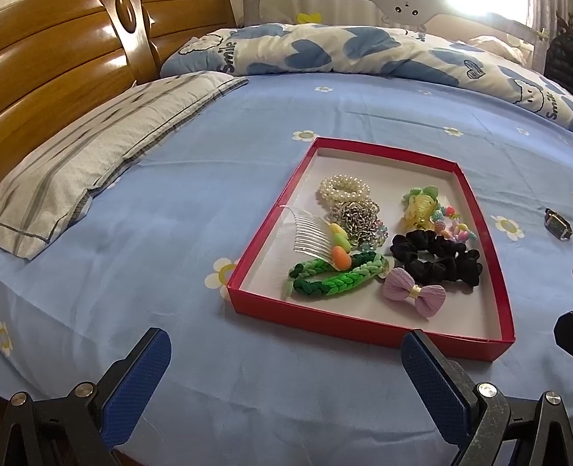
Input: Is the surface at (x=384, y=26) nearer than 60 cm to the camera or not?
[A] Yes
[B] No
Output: [B]
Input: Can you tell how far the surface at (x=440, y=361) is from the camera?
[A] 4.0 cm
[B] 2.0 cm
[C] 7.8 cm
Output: [C]
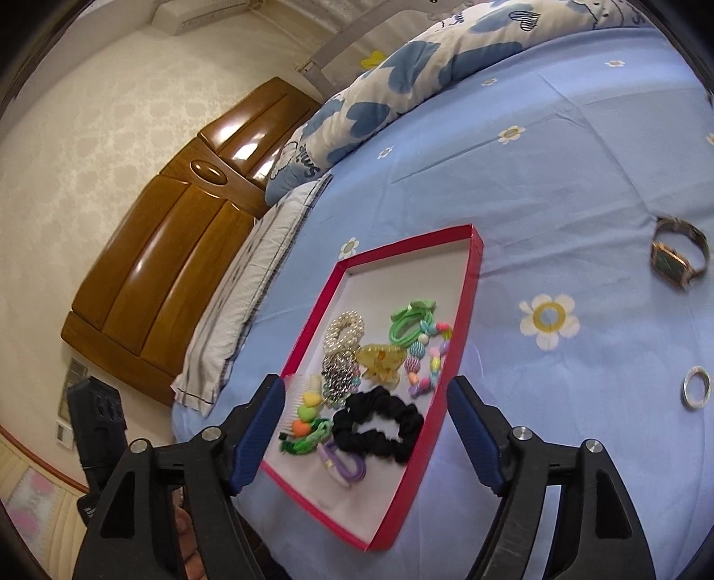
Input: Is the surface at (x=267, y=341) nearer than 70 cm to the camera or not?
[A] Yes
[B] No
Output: [A]
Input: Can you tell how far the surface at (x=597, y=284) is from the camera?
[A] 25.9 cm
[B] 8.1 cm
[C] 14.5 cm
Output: [C]
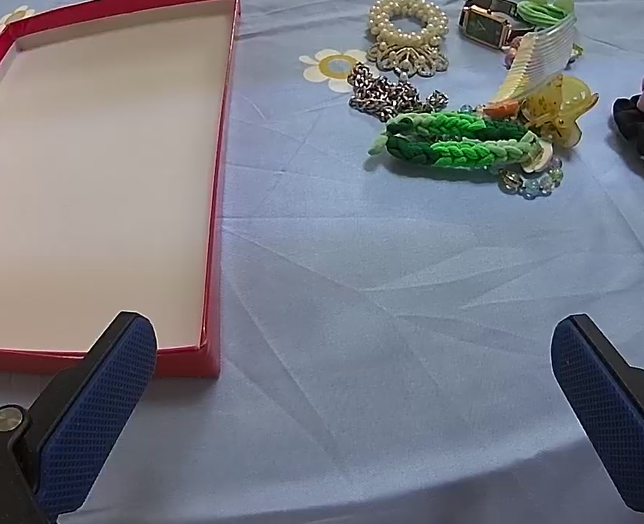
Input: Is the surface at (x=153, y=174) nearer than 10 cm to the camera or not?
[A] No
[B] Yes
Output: [A]
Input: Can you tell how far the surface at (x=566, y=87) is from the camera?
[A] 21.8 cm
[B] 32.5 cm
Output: [A]
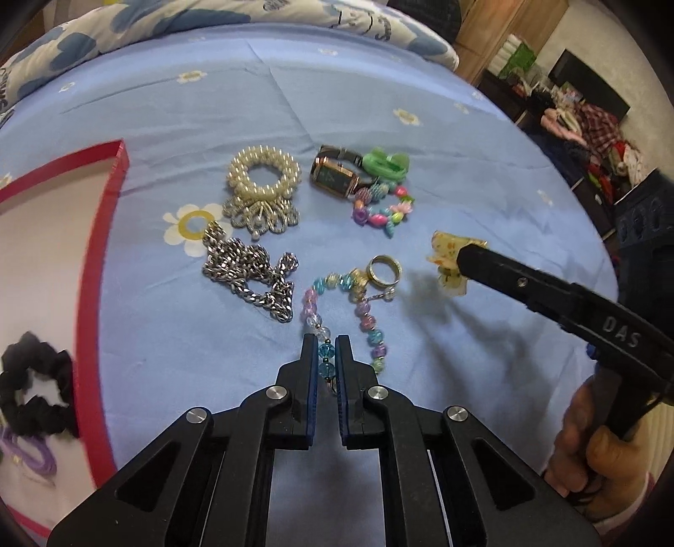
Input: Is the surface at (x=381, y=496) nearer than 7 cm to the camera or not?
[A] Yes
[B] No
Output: [B]
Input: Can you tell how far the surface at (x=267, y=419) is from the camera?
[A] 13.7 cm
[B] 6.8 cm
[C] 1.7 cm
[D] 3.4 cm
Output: [B]
